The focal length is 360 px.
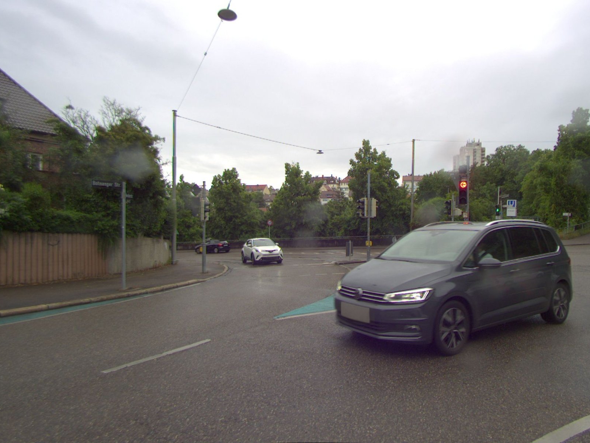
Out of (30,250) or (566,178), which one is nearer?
(30,250)

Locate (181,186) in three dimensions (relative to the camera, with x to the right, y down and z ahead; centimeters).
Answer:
(-1557, -469, 5135)

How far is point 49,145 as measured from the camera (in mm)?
20719

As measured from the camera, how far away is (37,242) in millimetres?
12159

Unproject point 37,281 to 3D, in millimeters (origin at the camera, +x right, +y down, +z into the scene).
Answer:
(-8075, 1801, 11954)

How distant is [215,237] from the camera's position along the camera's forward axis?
47633 mm

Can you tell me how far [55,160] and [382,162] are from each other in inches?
1008

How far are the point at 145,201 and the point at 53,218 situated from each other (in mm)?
4121

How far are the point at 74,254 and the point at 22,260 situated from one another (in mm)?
1810

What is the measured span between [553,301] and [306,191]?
117 feet

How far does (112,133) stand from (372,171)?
915 inches

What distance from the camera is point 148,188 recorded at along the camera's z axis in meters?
15.6

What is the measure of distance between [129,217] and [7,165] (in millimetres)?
10543

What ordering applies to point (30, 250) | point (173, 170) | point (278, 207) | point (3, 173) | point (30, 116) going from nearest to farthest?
point (30, 250) → point (3, 173) → point (173, 170) → point (30, 116) → point (278, 207)

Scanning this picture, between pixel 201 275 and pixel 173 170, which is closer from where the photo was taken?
pixel 201 275

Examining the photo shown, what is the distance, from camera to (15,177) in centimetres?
1833

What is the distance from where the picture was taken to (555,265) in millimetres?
5644

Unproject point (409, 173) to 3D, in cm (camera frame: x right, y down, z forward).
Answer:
(1063, -430, 3309)

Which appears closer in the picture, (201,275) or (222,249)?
(201,275)

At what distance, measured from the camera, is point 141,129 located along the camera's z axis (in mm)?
14242

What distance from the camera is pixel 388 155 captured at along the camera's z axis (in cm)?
3656

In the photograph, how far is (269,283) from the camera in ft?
38.0

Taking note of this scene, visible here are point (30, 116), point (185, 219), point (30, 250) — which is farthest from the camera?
point (185, 219)
